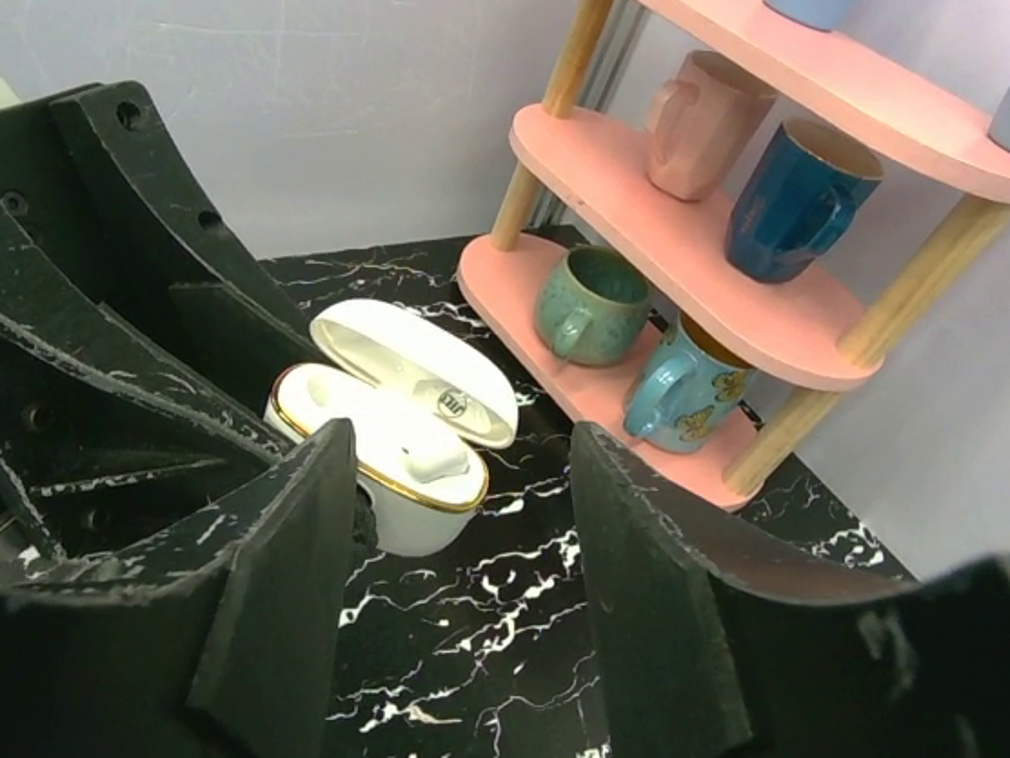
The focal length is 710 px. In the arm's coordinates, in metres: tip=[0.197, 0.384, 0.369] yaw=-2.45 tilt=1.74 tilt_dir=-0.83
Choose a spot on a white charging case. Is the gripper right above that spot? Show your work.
White charging case: pixel (413, 389)
Going straight down, the gripper lands at: (448, 460)
Gap right in the image ≈ -0.009 m
Gap up in the image ≈ 0.016 m
Image right, in the arm's axes = (cos(yaw), sin(yaw)) = (cos(-2.45), sin(-2.45)) = (-0.770, -0.638)
Image up, in the arm's axes = (-sin(yaw), cos(yaw)) = (0.638, -0.770)
Move = gap right × image right + gap up × image up = -0.009 × (-0.770, -0.638) + 0.016 × (0.638, -0.770) = (0.017, -0.007) m
New position = tip + move = (0.197, 0.384) + (0.017, -0.007) = (0.214, 0.377) m
Distance to move = √(0.017² + (-0.007)²) = 0.018 m
Lined up (within 0.02 m)? 0.018 < 0.02, so yes
